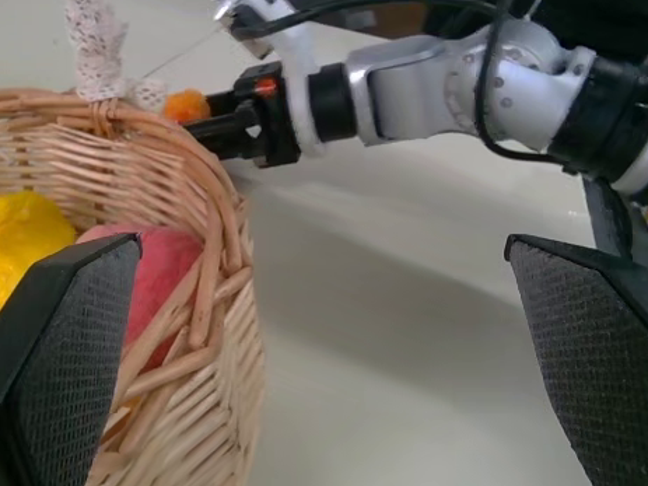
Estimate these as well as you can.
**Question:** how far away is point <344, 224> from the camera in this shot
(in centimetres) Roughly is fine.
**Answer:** 35 centimetres

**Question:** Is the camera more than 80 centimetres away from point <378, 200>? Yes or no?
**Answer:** no

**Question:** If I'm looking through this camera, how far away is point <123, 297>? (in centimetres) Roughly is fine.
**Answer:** 9 centimetres

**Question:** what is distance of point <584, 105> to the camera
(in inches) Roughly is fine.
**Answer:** 11 inches

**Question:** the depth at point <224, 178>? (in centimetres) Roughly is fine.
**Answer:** 19 centimetres

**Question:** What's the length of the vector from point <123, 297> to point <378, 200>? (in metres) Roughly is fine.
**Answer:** 0.29 metres

